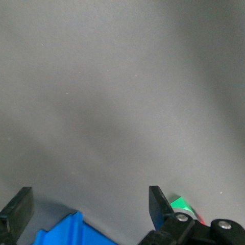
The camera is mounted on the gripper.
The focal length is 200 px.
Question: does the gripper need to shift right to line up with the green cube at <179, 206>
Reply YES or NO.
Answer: YES

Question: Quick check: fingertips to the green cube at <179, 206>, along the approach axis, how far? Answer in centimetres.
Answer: Measured along the approach axis, the fingertips are short of the green cube at <179, 206> by 30.5 centimetres.

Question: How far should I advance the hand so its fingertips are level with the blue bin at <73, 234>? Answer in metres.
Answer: Only counting the approach direction, the blue bin at <73, 234> is forward of the fingertip plane by 0.260 metres.

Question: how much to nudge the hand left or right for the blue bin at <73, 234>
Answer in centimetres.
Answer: The lateral shift required before the jaws line up with the blue bin at <73, 234> is 6.0 centimetres to the left.

